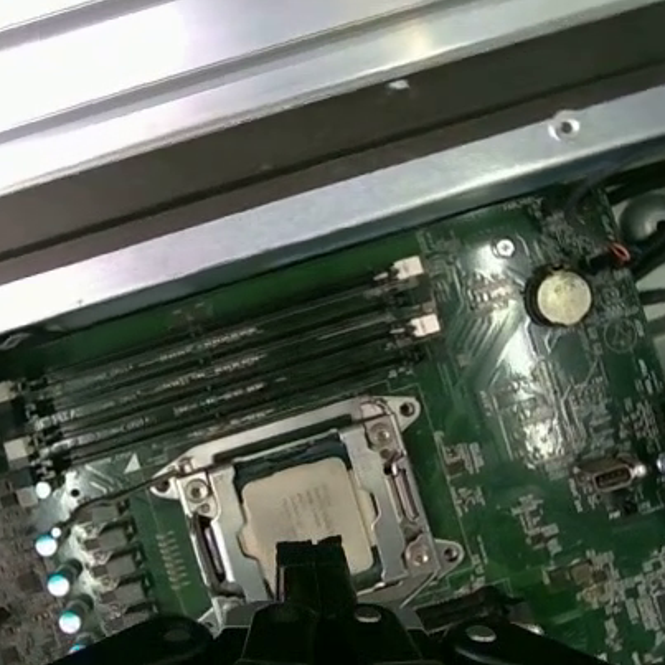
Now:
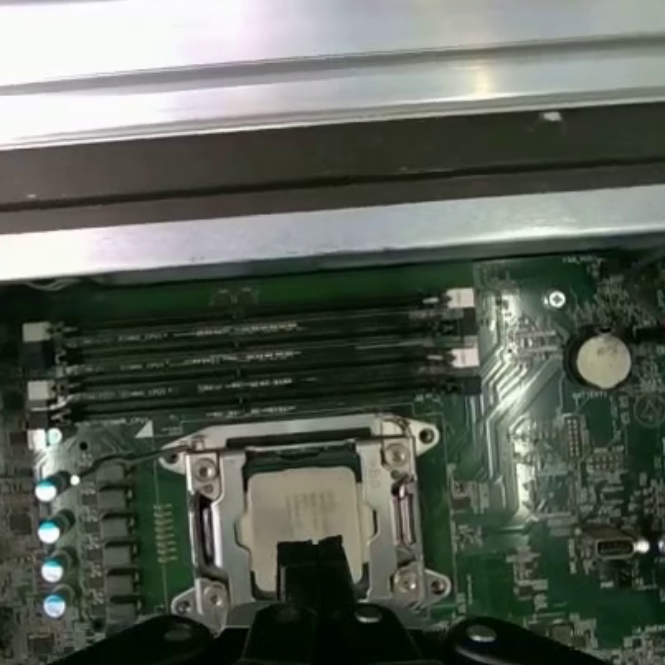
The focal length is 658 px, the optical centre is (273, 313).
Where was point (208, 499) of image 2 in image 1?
[207, 517]
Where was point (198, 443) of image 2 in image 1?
[186, 465]
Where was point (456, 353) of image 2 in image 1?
[415, 323]
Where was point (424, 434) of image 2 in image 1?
[405, 408]
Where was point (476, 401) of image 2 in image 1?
[447, 365]
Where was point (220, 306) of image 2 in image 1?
[178, 327]
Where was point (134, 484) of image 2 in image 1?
[132, 519]
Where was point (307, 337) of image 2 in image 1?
[269, 338]
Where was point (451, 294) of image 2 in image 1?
[398, 266]
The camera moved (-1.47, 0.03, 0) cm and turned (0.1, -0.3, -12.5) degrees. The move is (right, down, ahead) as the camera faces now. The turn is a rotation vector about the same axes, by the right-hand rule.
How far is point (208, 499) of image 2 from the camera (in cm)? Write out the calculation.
Same point in image 1: (207, 517)
Lens distortion: small
Without the rotation = (207, 517) rotated by (-0.1, 0.3, 12.5) degrees = (168, 499)
Disparity in x = 168 - 208 = -40 px
Pixels from centre = 168 - 273 = -105 px
Depth = (focal length · move right - pixels from centre · move ahead) / disparity = (658 · (-1.47) - (-105) · 0) / (-40) = (-967.26 - 0) / (-40) = -967.26 / (-40) = 24.2 cm
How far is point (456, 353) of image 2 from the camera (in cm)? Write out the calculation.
Same point in image 1: (415, 323)
Lens distortion: small
Without the rotation = (415, 323) rotated by (-0.1, 0.3, 12.5) degrees = (413, 355)
Disparity in x = 413 - 456 = -43 px
Pixels from centre = 413 - 273 = 140 px
Depth = (focal length · move right - pixels from centre · move ahead) / disparity = (658 · (-1.47) - 140 · 0) / (-43) = (-967.26 - 0) / (-43) = -967.26 / (-43) = 22.5 cm
